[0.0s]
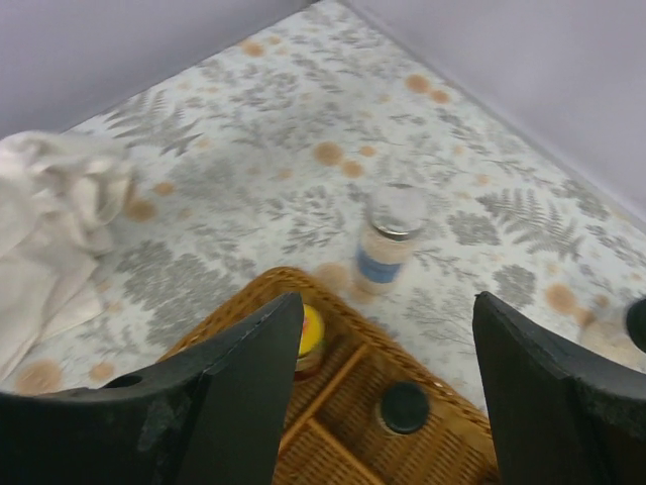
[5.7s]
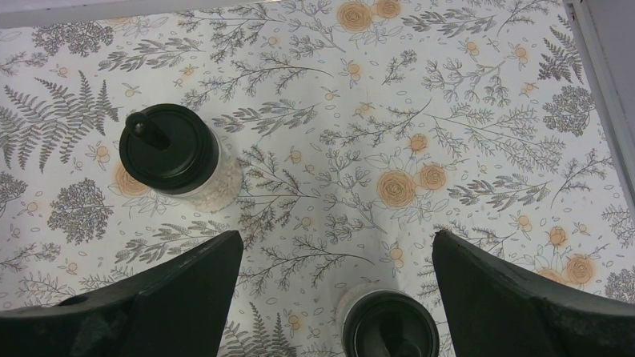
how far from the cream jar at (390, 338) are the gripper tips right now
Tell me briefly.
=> Something like 10.8 centimeters.
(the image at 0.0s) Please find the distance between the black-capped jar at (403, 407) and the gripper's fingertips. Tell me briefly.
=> About 23.0 centimeters from the black-capped jar at (403, 407).
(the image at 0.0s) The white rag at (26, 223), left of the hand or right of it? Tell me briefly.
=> Left, that's it.
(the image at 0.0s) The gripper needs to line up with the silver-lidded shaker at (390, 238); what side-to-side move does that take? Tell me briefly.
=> Should be 0.3 centimeters right.
